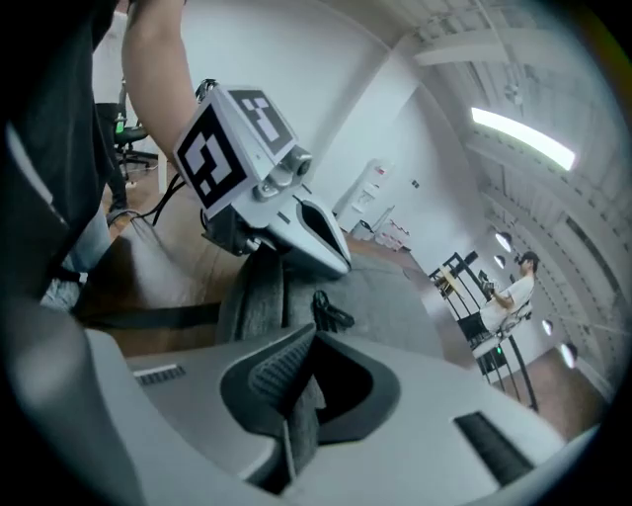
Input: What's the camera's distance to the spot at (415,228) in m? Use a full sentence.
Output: Relative to the camera, the spot at (415,228) sits at a depth of 3.26 m.
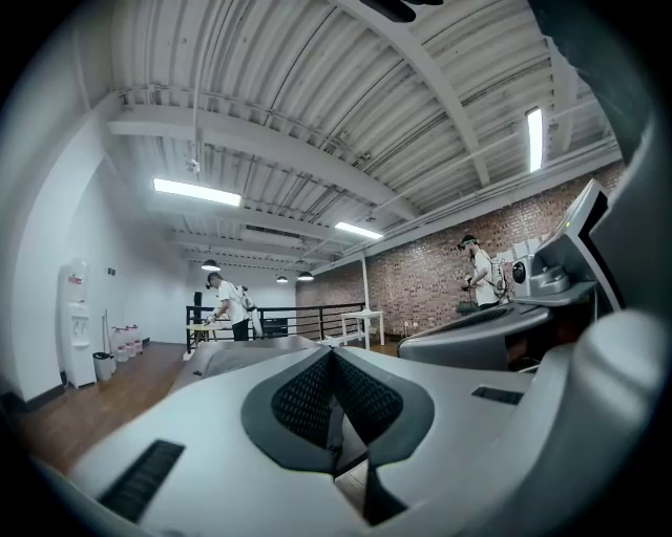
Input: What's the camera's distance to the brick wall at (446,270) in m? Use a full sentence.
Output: Relative to the camera, the brick wall at (446,270) sits at a depth of 3.11 m.
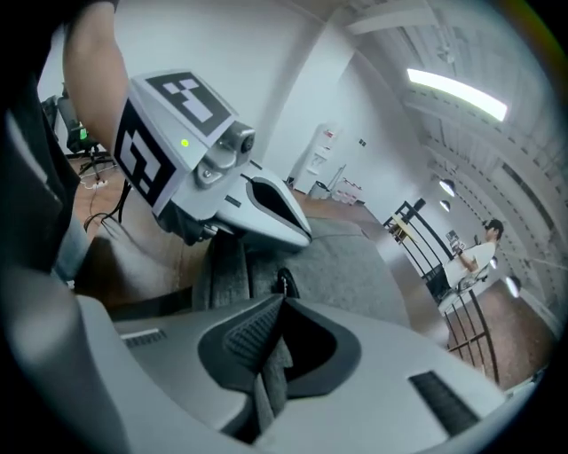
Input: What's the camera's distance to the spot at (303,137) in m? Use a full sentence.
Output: Relative to the camera, the spot at (303,137) sits at a depth of 1.94 m.
